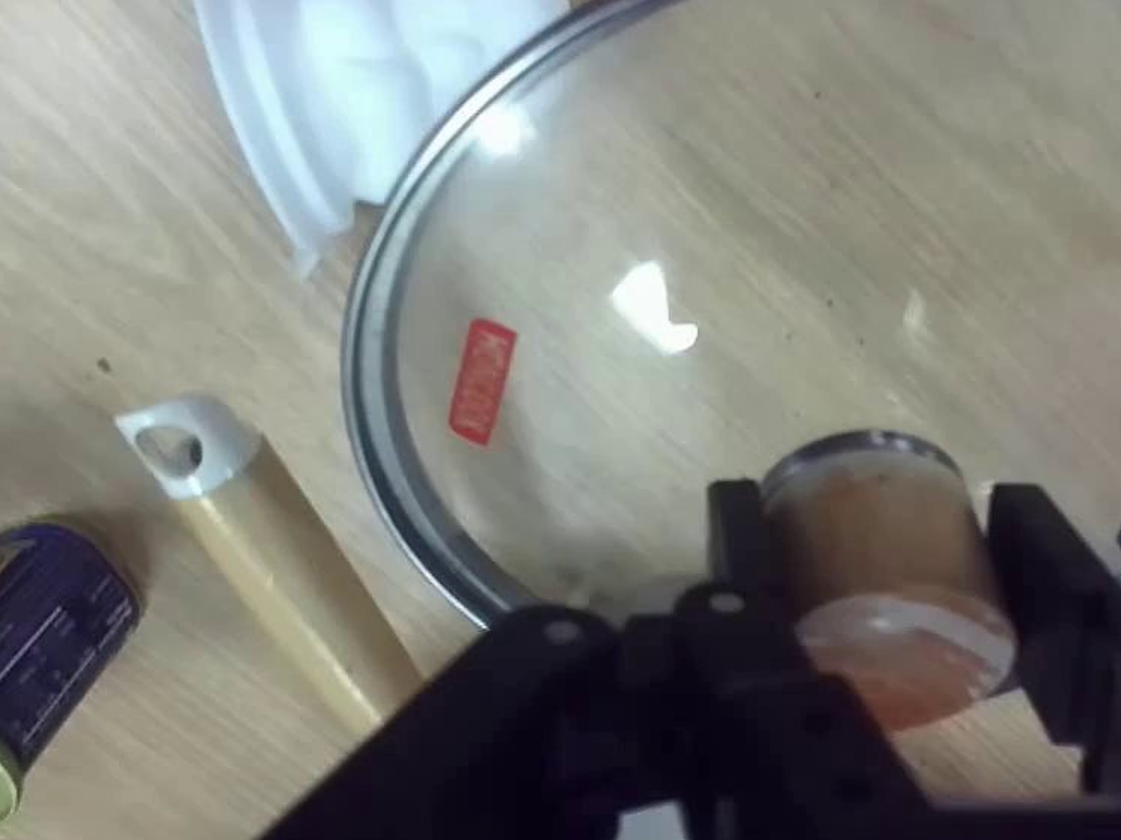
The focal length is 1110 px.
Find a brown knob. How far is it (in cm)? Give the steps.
Pixel: (882, 553)
Endpoints: (843, 434), (932, 721)
Size in pixels = sqrt((932 - 843)^2 + (721 - 434)^2) = 300 px
True size: about 4.5 cm
Depth = focal length * true size / size in pixels = 1110 * 4.5 / 300 = 16.6 cm
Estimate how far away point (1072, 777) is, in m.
0.39
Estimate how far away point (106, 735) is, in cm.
40.5
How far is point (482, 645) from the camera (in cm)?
11.7
